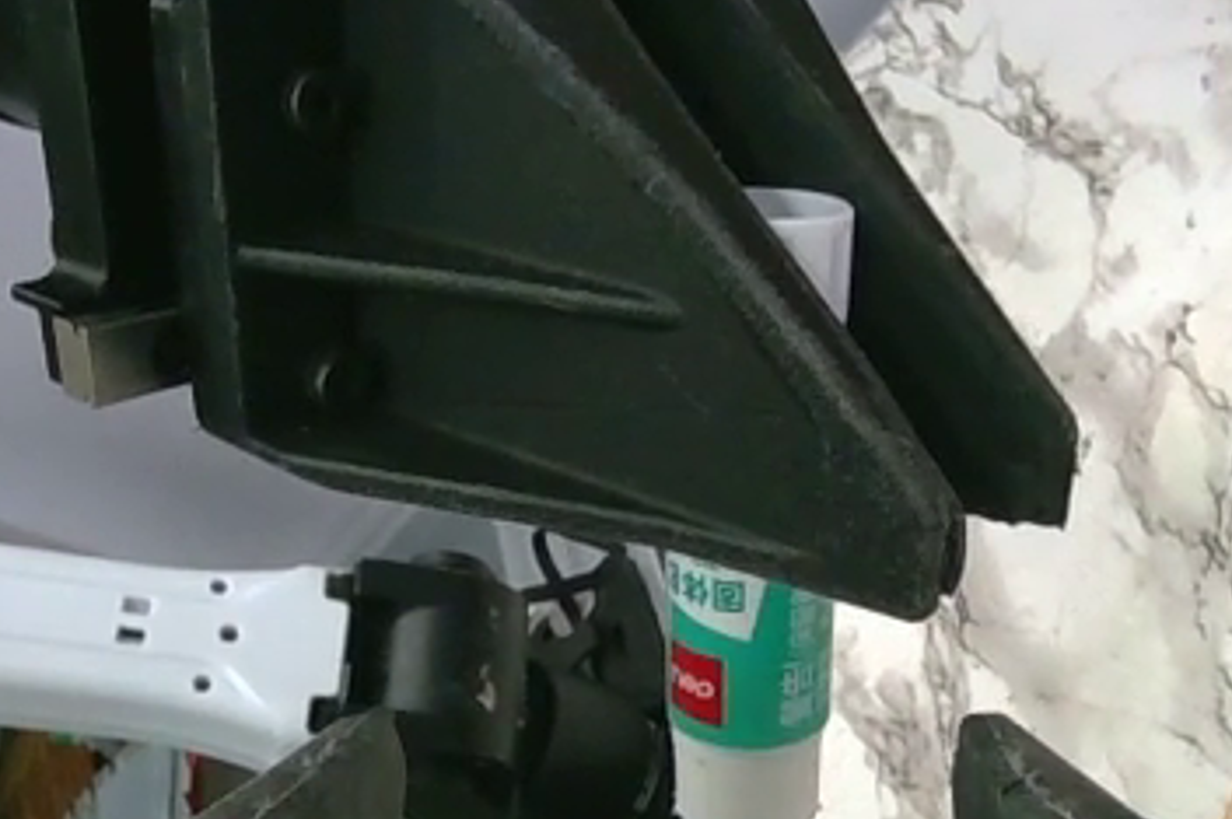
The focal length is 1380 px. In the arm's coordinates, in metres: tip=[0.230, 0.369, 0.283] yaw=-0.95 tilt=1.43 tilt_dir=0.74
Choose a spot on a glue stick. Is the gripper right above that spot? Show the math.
Glue stick: pixel (750, 642)
Going straight down, the gripper lands at: (740, 772)
Gap right in the image ≈ 0.011 m
Gap up in the image ≈ 0.010 m
Image right, in the arm's axes = (cos(yaw), sin(yaw)) = (cos(-0.95), sin(-0.95)) = (0.582, -0.813)
Image up, in the arm's axes = (-sin(yaw), cos(yaw)) = (0.813, 0.582)
Move = gap right × image right + gap up × image up = 0.011 × (0.582, -0.813) + 0.010 × (0.813, 0.582) = (0.015, -0.003) m
Target = tip + move = (0.230, 0.369) + (0.015, -0.003) = (0.245, 0.366) m
Distance to move = √(0.015² + (-0.003)²) = 0.015 m
Lined up (within 0.02 m)? 0.015 < 0.02, so yes
